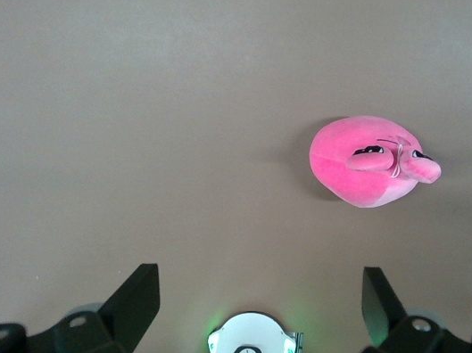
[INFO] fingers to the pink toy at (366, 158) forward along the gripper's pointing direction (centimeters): 29.4
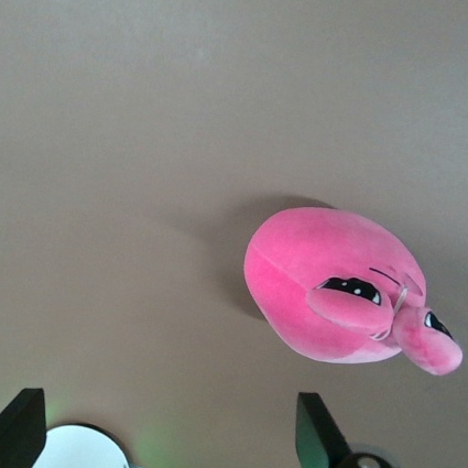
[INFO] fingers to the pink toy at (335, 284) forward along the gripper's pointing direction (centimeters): 16.8
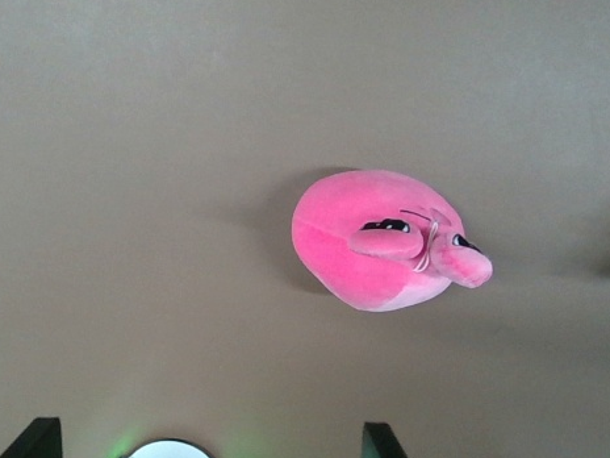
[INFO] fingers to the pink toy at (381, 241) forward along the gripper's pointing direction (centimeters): 26.9
